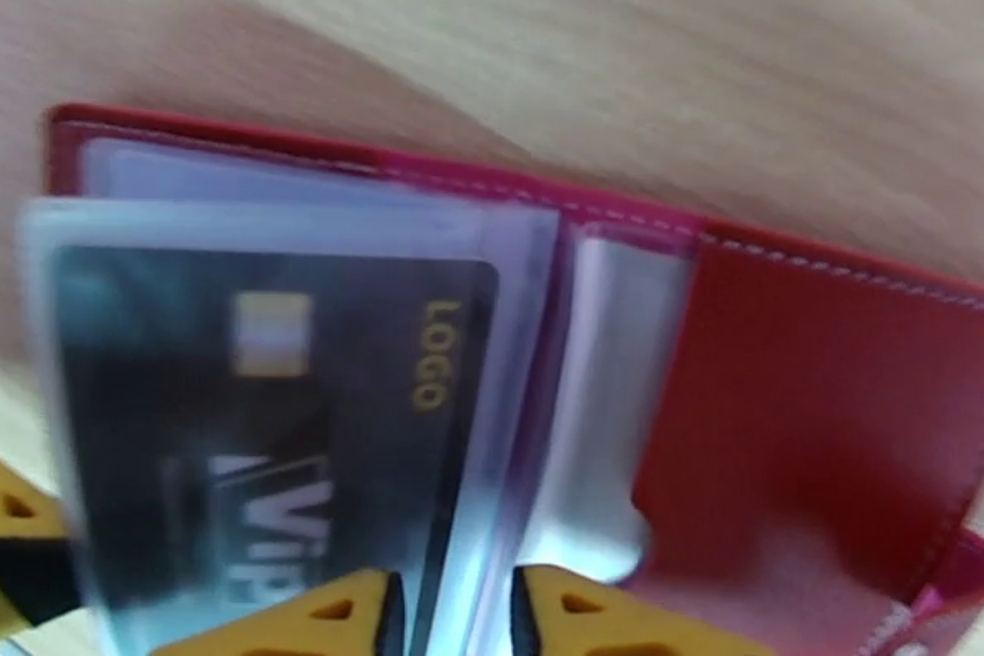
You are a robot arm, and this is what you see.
### In gripper terms, how much left/right and up/down until the tool tip points at the dark credit card at (258, 425)? Answer in m. Digits only. Use signs: + is left and down.
[0.026, -0.026]

### How far forward until the jaws are level with the dark credit card at (258, 425)? Answer in m. Digits only.
0.007

